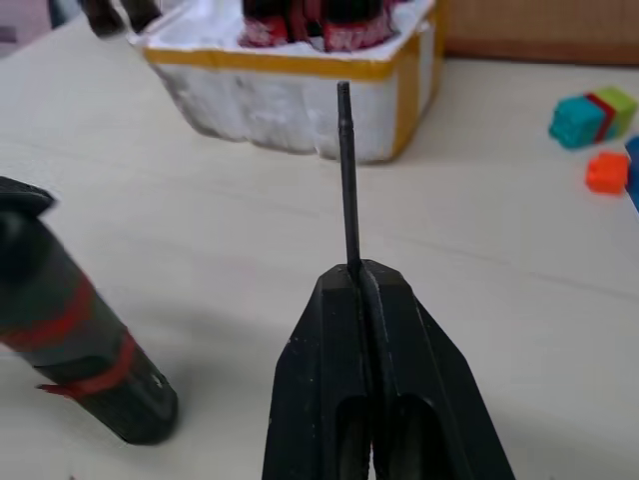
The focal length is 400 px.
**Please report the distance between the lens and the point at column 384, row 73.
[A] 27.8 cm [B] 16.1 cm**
A

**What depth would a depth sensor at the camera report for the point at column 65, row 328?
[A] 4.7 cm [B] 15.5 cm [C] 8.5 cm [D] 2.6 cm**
B

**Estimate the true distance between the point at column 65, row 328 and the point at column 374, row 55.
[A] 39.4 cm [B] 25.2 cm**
B

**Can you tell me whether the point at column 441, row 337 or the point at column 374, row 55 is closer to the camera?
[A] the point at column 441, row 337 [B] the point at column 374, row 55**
A

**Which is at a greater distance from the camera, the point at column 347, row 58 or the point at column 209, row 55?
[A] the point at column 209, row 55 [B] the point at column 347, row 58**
A

